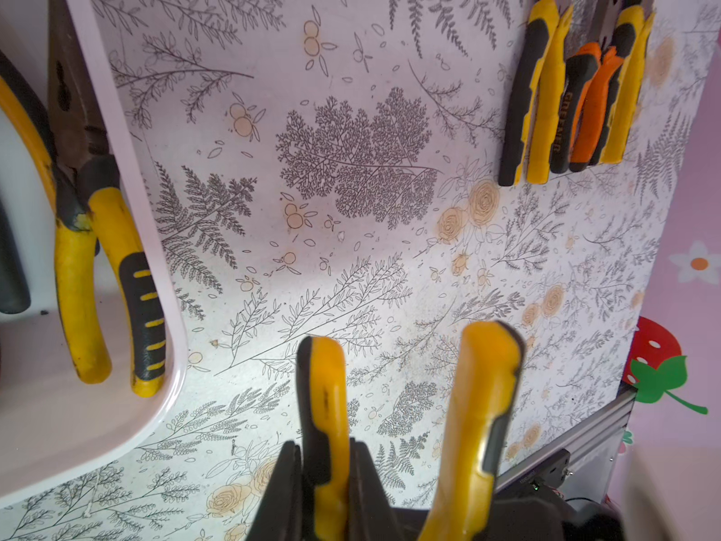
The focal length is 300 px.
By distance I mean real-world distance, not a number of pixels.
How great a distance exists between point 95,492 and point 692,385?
759 millimetres

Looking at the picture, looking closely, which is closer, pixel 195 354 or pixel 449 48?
pixel 195 354

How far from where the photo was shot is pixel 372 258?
0.226 meters

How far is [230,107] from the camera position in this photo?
0.511 feet

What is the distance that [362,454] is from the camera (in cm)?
7.7

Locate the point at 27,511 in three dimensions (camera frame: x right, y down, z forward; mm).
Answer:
(-192, 130, 153)

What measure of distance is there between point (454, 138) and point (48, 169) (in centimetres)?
24.0

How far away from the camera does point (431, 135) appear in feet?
0.736

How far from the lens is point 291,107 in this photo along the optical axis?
17.1 centimetres

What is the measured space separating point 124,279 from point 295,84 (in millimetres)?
128

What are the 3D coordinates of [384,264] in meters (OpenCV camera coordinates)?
(0.017, -0.003, 0.234)

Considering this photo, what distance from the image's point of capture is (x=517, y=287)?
0.328m

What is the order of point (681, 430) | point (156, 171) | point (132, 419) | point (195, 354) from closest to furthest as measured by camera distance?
point (132, 419) < point (156, 171) < point (195, 354) < point (681, 430)

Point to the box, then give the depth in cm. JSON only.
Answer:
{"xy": [31, 374], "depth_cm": 14.4}

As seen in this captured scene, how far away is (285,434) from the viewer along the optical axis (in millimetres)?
228

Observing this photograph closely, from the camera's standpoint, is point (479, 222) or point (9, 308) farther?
point (479, 222)

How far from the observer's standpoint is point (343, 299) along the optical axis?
0.732 feet

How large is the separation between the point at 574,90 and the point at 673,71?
18.4cm
